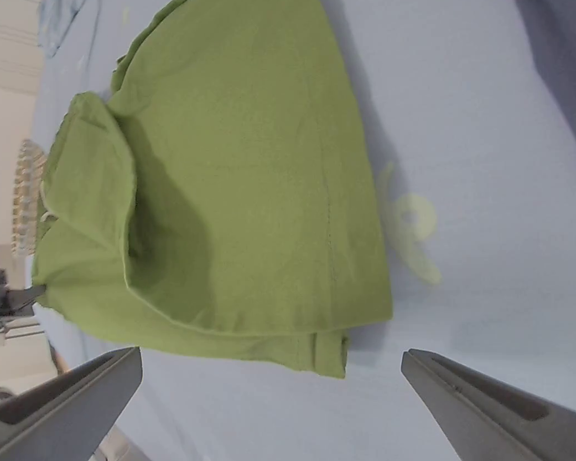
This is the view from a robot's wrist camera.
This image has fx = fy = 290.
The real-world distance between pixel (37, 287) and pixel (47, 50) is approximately 90.4 cm.
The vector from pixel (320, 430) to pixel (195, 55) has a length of 24.4 cm.
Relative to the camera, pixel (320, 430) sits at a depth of 13.3 cm.
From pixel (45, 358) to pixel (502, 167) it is 372.1 cm.
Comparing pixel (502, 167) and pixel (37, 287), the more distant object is pixel (37, 287).
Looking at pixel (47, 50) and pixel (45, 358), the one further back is pixel (45, 358).
